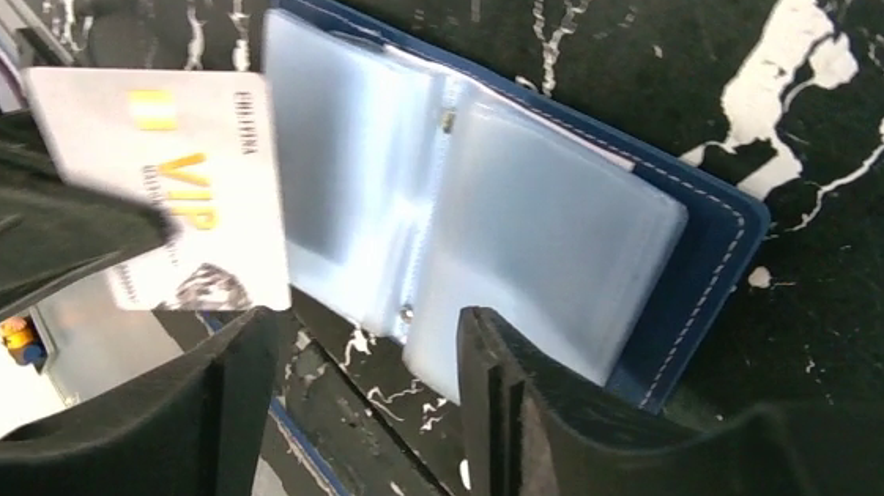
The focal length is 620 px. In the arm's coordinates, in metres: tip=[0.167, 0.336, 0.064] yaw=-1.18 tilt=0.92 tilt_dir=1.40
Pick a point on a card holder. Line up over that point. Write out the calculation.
Card holder: at (442, 194)
Going straight down, the gripper lands at: (469, 268)
Gap right in the image ≈ -0.012 m
Gap up in the image ≈ 0.018 m
Image right, in the arm's axes = (cos(yaw), sin(yaw)) = (cos(-1.18), sin(-1.18)) = (0.381, -0.925)
Image up, in the arm's axes = (-sin(yaw), cos(yaw)) = (0.925, 0.381)
Move = gap right × image right + gap up × image up = -0.012 × (0.381, -0.925) + 0.018 × (0.925, 0.381) = (0.012, 0.018) m
Goal = tip + move = (0.167, 0.336) + (0.012, 0.018) = (0.179, 0.354) m
Distance to move = √(0.012² + 0.018²) = 0.022 m
Lined up already (within 0.02 m)? 0.022 ≥ 0.02, so no
